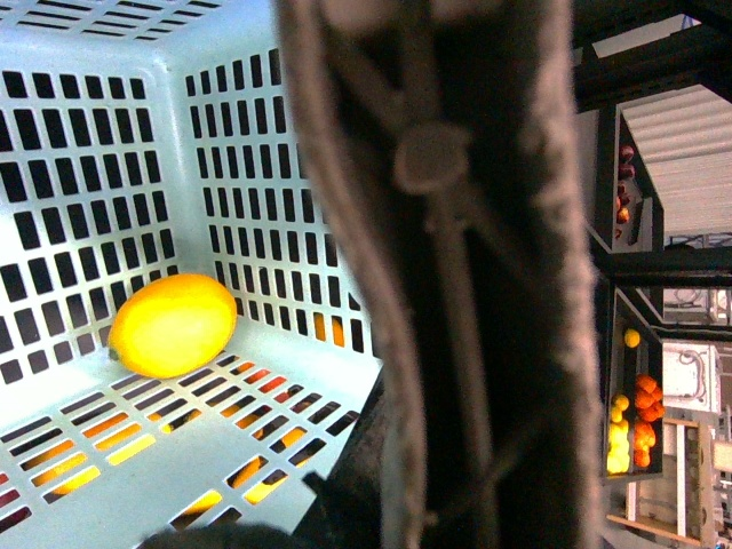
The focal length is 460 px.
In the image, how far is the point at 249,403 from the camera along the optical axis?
0.926ft

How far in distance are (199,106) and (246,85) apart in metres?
0.045

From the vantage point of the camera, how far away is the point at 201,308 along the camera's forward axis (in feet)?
0.996

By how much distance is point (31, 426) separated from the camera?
10.29 inches

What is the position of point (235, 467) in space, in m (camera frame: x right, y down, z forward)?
(-0.068, 0.097, 0.236)

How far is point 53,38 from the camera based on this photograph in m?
0.244

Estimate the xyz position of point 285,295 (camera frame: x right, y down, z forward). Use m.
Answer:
(-0.055, 0.011, 0.315)

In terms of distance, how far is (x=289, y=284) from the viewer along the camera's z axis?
30.9 centimetres

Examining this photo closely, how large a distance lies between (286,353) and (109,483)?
5.11 inches

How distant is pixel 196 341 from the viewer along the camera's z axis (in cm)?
30.0

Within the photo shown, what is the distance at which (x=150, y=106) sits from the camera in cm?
29.6

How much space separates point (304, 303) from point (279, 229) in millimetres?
52

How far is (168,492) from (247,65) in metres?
0.233

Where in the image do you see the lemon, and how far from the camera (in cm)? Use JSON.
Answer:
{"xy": [173, 324], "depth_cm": 29.1}

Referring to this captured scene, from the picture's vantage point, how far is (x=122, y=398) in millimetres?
281
